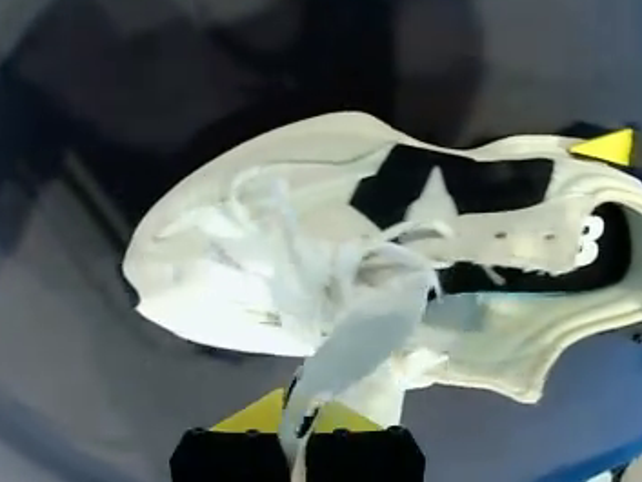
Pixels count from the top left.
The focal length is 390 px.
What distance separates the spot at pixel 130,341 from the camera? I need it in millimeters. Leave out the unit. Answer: 237
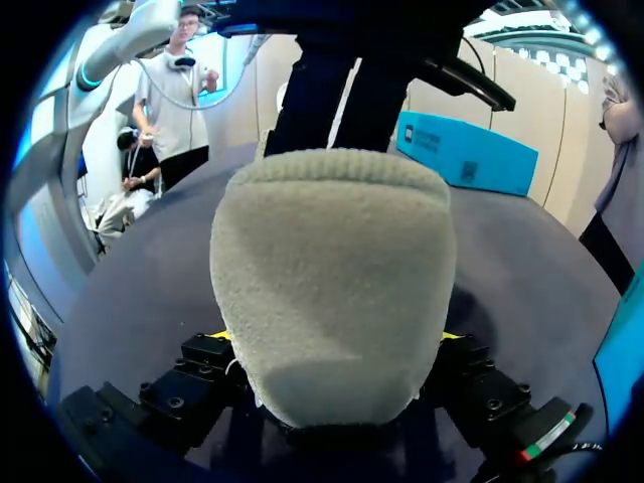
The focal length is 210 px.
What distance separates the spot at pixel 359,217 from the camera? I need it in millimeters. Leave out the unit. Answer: 42
